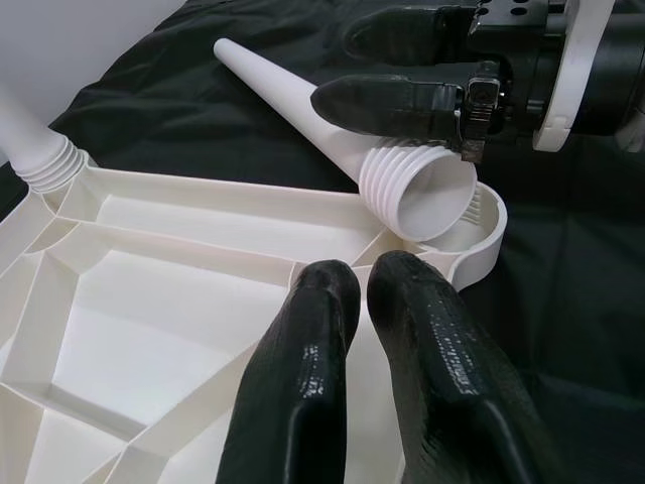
Let me know whether the surface at [453, 45] is farther from the camera than 100mm. (Y/N) Y
What is the Euclidean distance between the surface at [357, 284] and the surface at [145, 168]? Measure in mm. Roughly is fine. 331mm
Please determine whether the surface at [473, 197] is closer to the camera than the surface at [357, 284]. (Y/N) N
Could you check if the surface at [607, 341] is closer to the camera than 400mm? (Y/N) Y
